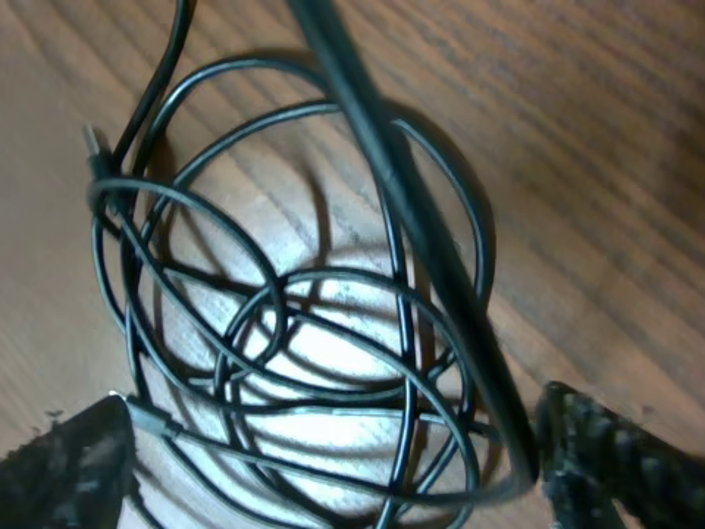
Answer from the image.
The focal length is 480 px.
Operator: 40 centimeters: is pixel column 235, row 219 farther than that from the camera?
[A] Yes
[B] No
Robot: B
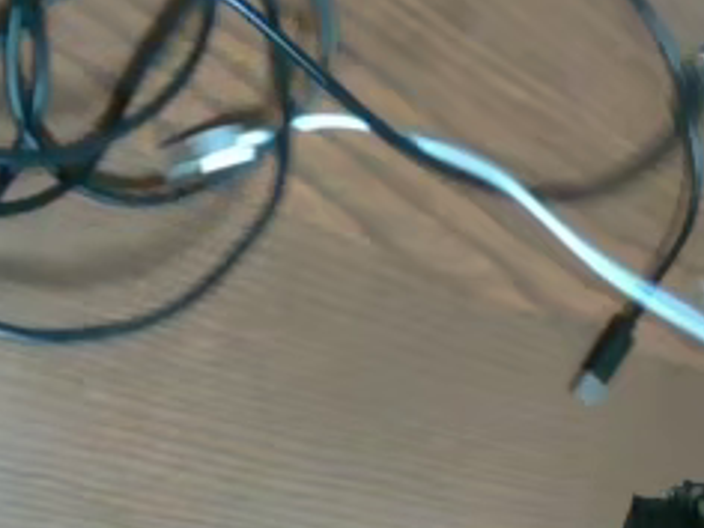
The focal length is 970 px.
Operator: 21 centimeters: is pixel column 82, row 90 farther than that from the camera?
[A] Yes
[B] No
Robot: A
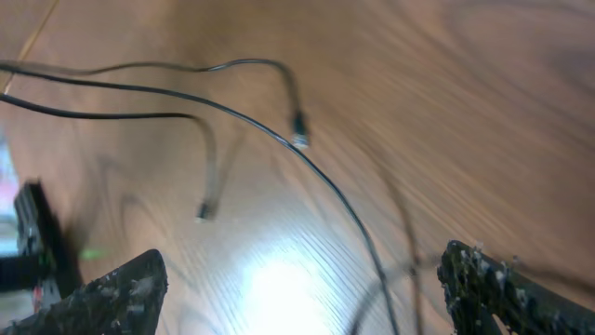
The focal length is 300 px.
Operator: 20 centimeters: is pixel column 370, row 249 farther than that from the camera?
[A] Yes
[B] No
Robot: A
